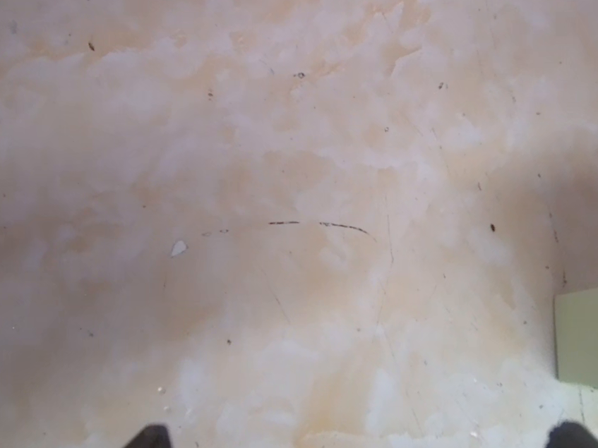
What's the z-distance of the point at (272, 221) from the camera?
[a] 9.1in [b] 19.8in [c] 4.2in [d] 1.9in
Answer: a
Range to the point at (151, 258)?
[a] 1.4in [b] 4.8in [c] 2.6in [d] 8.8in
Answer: d
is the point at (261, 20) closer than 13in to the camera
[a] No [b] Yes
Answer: b
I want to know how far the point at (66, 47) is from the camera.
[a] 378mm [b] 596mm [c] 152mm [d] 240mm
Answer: d
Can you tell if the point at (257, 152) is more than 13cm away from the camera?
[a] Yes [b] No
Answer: a
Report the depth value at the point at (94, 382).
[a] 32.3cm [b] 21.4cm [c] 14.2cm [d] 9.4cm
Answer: b
